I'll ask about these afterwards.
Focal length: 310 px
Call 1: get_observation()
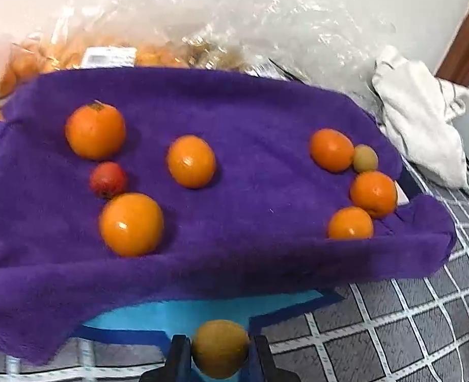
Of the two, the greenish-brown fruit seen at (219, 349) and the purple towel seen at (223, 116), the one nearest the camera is the greenish-brown fruit.
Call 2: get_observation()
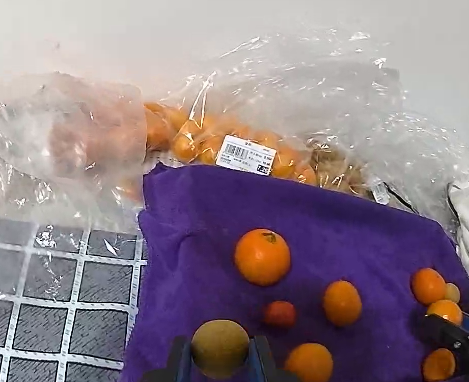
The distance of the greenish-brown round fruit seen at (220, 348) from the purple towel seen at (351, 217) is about 25.5 cm.
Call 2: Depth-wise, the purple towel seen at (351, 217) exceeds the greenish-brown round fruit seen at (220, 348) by 21.6 cm.
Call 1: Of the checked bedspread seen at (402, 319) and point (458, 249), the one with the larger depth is point (458, 249).
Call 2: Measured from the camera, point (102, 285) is 19.8 cm away.
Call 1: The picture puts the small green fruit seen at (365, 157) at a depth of 27.1 cm.
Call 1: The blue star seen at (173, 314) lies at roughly 15.1 cm from the camera.
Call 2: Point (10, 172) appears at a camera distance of 20.5 cm.
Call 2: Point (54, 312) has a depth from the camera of 17.3 cm.
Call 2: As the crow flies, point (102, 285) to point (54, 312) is 4.0 cm.
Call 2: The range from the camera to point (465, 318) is 20.0 cm.
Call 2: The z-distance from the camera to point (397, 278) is 29.0 cm.
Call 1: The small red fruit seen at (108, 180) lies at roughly 18.0 cm from the camera.
